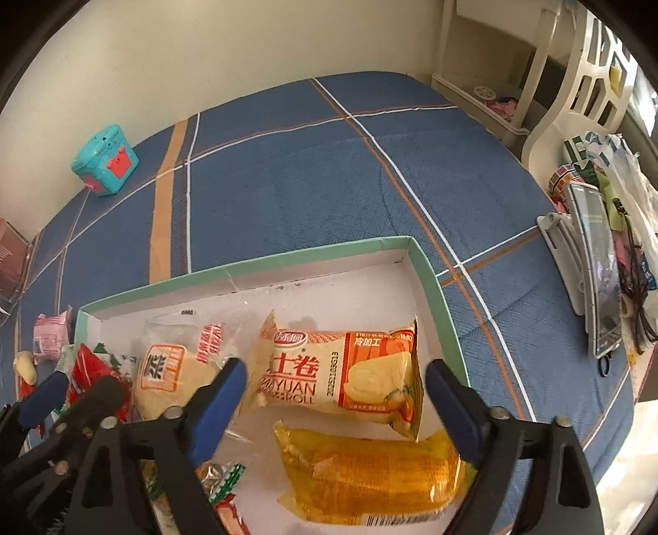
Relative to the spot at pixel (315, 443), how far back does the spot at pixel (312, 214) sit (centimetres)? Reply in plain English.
Compared with the spot at pixel (315, 443), the spot at pixel (312, 214) is farther from the lens by 9.6 centimeters.
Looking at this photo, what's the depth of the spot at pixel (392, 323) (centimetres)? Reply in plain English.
Measured from the camera, the spot at pixel (392, 323) is 16.1 centimeters away.
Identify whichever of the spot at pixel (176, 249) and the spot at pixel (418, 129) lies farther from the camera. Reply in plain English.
Comparing the spot at pixel (176, 249) with the spot at pixel (418, 129), the object at greater depth is the spot at pixel (418, 129).
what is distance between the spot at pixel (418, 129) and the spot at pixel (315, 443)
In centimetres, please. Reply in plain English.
distance from the spot at pixel (418, 129) to the spot at pixel (315, 443) is roughly 32.2 centimeters
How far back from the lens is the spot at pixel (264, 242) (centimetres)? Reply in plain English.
From where the picture was taken, the spot at pixel (264, 242) is about 18.8 centimeters away.
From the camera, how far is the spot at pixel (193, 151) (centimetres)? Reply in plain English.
The spot at pixel (193, 151) appears at a camera distance of 24.6 centimeters.
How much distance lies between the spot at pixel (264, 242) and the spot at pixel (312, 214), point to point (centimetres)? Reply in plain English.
The distance of the spot at pixel (264, 242) from the spot at pixel (312, 214) is about 4.5 centimeters.
